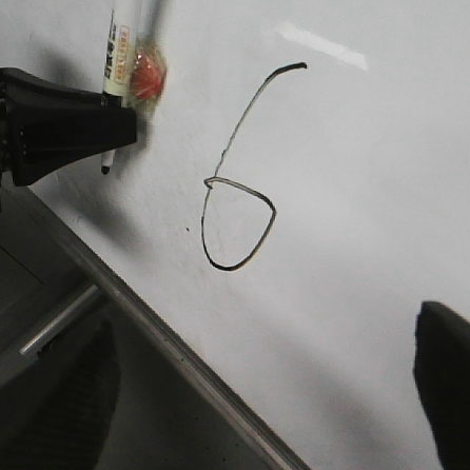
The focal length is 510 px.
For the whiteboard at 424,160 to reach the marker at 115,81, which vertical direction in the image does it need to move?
up
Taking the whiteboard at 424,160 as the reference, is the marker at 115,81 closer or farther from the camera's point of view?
farther
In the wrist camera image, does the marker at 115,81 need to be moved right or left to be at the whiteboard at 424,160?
right
